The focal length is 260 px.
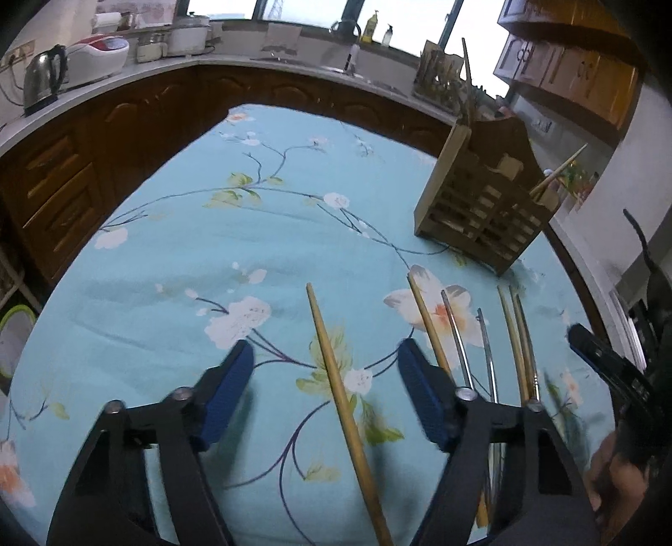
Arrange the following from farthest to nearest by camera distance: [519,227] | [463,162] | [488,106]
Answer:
[488,106] > [519,227] > [463,162]

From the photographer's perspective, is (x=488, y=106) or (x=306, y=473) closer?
(x=306, y=473)

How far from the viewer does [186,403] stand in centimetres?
6.6

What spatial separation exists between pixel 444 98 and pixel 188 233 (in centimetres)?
166.2

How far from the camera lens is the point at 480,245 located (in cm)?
27.3

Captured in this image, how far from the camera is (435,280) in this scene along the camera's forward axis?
244mm

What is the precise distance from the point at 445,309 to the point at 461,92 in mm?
1675

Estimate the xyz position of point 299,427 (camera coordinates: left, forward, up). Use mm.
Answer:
(14, 130, -87)

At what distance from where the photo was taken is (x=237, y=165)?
11.26 inches

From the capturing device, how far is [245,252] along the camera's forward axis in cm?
20.3

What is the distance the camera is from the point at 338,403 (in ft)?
0.477

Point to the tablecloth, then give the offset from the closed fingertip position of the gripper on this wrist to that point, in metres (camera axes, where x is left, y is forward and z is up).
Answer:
(177, 261), offset (0.114, 0.048, 0.046)

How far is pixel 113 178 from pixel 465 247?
1.131 metres

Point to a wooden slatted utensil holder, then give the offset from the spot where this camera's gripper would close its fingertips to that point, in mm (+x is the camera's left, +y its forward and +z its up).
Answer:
(483, 210), offset (-176, 110, 107)

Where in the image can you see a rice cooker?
(99, 55)

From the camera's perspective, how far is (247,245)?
0.682 ft

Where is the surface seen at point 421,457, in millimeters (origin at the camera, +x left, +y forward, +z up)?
(-64, 131, -119)

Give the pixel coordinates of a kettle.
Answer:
(42,80)

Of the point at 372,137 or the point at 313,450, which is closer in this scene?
the point at 313,450

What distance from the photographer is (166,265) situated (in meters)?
0.173
